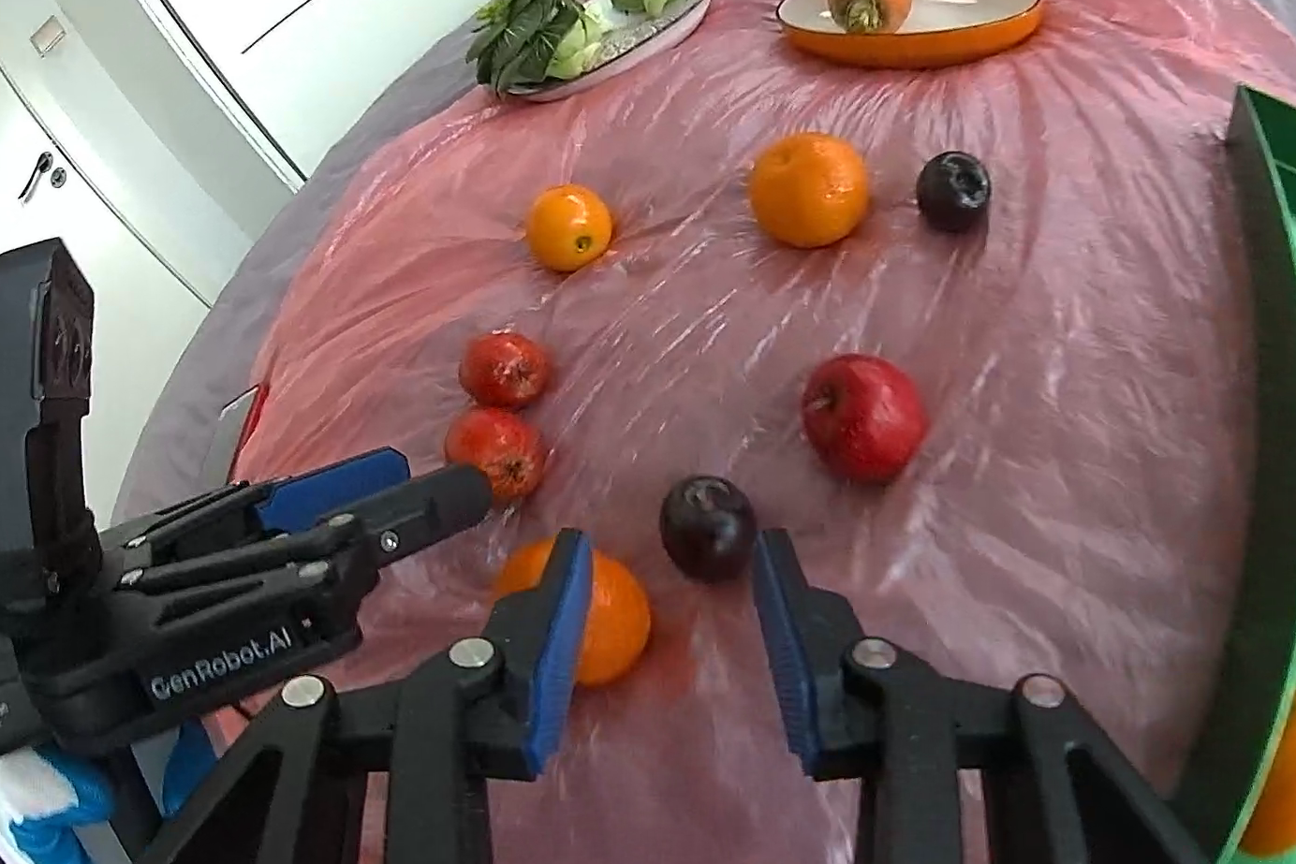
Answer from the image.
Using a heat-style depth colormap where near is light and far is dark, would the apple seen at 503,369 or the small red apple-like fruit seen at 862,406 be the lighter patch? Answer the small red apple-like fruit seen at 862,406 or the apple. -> the small red apple-like fruit
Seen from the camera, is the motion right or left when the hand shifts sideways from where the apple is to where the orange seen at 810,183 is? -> right
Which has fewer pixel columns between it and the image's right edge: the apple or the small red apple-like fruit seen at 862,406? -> the small red apple-like fruit
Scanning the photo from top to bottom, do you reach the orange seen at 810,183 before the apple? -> yes
